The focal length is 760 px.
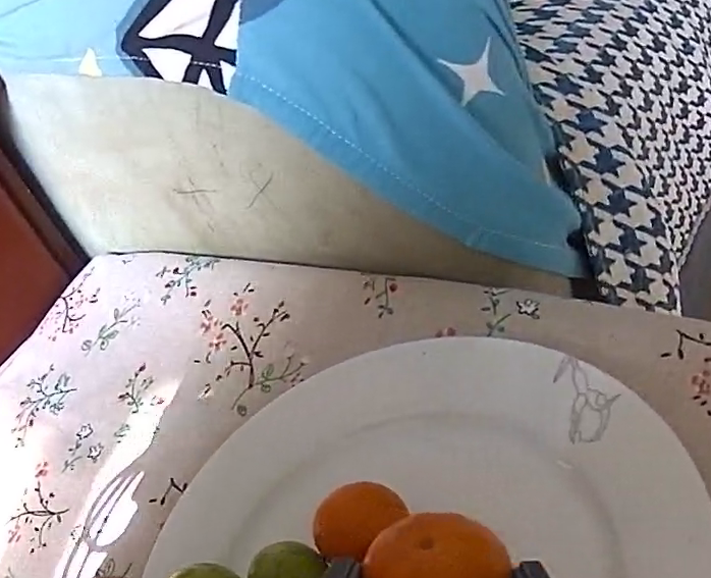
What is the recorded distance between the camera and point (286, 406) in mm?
300

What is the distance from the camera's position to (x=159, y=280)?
421mm

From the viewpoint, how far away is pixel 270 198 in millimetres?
360

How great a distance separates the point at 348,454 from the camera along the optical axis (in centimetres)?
27.9

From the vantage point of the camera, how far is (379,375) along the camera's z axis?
29.2cm

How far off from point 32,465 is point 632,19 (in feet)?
1.43

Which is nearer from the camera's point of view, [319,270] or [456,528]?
[456,528]

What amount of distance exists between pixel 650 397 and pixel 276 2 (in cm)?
19.6

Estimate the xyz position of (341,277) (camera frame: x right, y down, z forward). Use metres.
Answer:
(-0.006, -0.005, 0.355)

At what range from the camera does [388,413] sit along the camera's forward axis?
28.0cm

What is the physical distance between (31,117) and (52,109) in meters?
0.03

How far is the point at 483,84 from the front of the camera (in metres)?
0.28

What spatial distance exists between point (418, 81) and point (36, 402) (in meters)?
0.28

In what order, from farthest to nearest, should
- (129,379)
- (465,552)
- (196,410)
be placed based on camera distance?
(129,379) > (196,410) > (465,552)

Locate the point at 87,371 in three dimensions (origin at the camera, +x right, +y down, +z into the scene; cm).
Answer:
(-15.0, 4.2, 40.4)

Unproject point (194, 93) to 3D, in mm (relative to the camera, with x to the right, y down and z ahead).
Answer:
(-73, -89, 330)

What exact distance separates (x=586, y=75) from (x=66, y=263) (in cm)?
34.9

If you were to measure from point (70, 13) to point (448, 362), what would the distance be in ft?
0.79

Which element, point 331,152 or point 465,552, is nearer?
point 465,552

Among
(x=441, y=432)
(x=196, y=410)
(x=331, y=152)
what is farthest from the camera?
(x=196, y=410)

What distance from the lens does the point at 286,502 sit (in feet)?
0.90

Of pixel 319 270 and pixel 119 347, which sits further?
pixel 119 347

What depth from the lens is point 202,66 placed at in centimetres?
30.9
